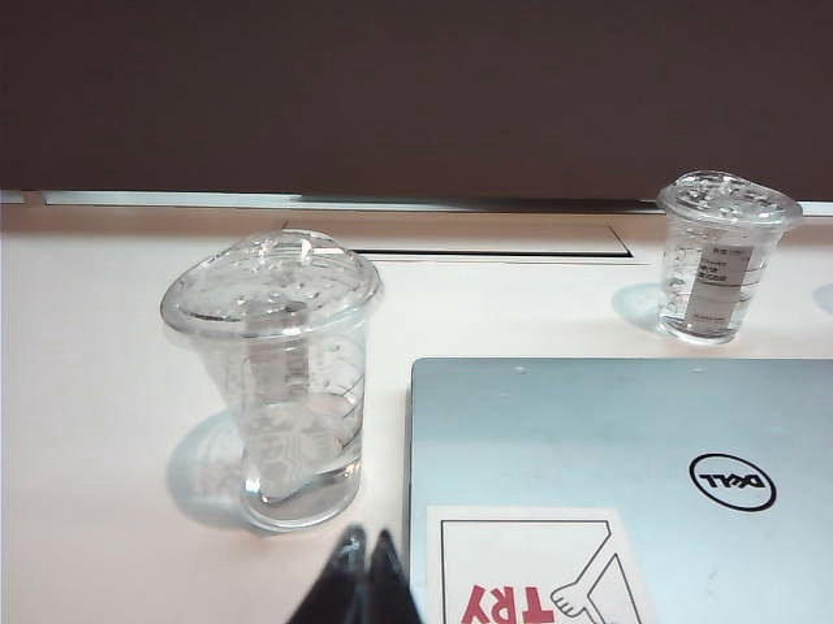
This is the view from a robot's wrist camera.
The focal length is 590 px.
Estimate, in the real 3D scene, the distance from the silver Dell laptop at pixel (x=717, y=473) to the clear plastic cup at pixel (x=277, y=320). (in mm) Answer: 236 mm.
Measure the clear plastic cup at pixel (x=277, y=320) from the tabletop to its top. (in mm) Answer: 128 mm.
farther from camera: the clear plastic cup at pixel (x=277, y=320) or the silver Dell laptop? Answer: The silver Dell laptop.
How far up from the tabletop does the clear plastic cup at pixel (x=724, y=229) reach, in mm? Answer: 113 mm.
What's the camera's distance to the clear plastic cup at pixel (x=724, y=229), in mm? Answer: 404 mm.
